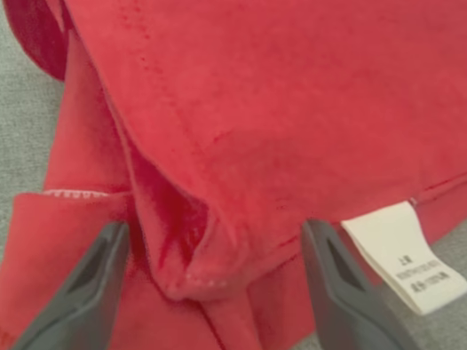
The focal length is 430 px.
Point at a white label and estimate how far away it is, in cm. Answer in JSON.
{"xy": [428, 284], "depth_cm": 11.6}
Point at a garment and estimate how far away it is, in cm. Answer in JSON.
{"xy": [326, 64], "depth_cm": 12.6}
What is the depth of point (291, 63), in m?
0.121
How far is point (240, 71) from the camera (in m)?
0.114
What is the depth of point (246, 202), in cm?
10.6
